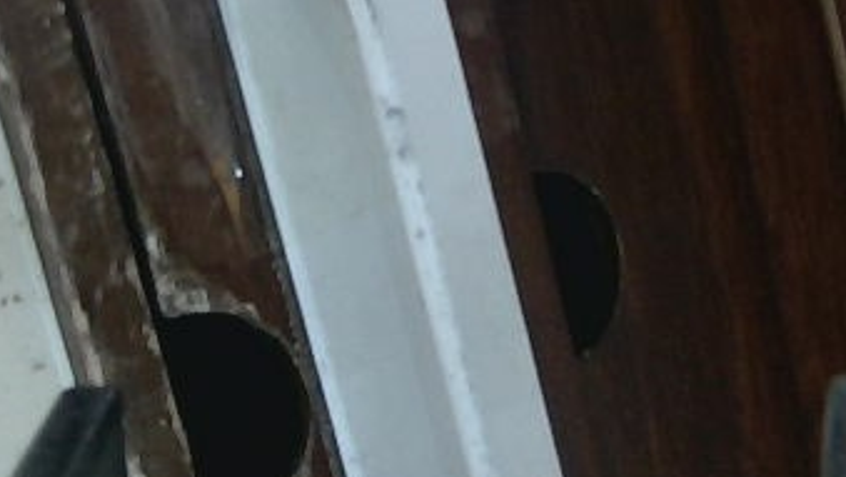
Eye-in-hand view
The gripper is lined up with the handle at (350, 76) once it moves 0.019 m left and 0.037 m up.
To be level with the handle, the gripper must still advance 0.040 m.
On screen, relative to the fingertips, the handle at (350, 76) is higher.
